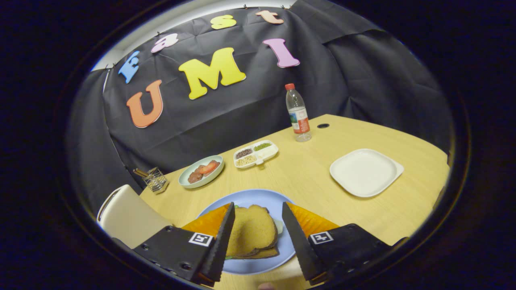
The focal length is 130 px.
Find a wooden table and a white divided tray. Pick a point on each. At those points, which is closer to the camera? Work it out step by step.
Wooden table: at (306, 173), depth ≈ 29.7 cm
White divided tray: at (274, 152), depth ≈ 44.4 cm
Comparison: 29.7 < 44.4
Closer to the camera: wooden table
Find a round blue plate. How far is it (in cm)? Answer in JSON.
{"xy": [258, 198], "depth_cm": 24.7}
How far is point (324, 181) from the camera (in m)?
0.244
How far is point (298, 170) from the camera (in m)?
0.322
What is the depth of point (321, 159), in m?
0.331
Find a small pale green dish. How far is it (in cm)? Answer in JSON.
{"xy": [184, 177], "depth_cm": 44.8}
